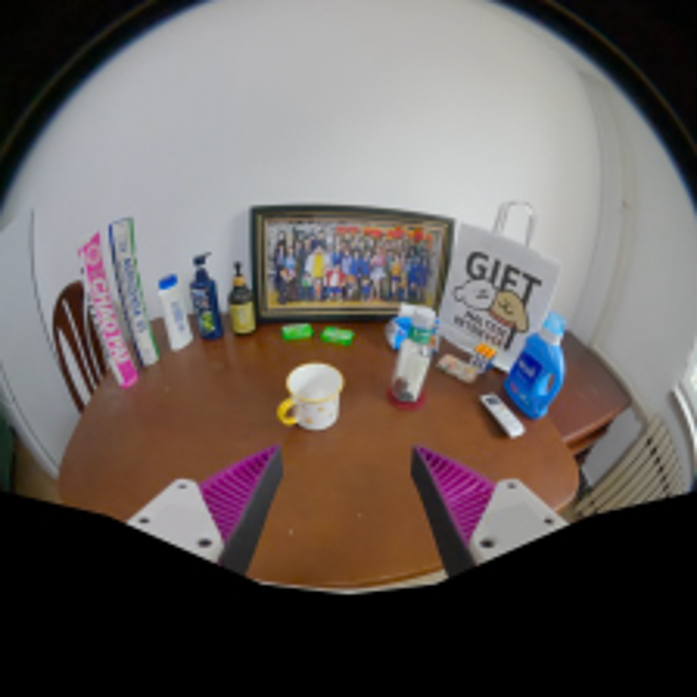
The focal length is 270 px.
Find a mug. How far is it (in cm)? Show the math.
Pixel: (315, 387)
Opposite edges: (305, 427), (316, 366)
Span in pixels = sqrt((316 - 305)**2 + (427 - 366)**2) = 62 px
Real span ~ 11.6 cm
Depth = focal length * real span / span in pixels = 270 * 11.6 / 62 = 50.5 cm
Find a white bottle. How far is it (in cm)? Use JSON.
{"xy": [169, 290], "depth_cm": 55.8}
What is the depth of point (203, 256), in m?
0.585
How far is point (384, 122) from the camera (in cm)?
57.9
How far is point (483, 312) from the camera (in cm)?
66.2
